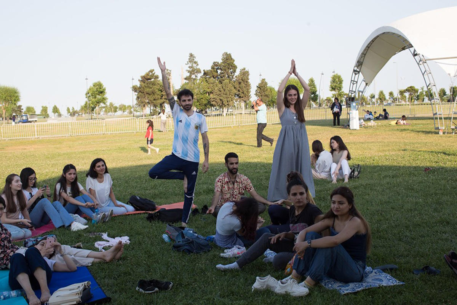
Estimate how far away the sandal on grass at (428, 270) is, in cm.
455.5
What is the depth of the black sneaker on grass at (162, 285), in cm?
444.1
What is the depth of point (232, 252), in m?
5.414
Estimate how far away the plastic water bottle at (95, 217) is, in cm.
741.8
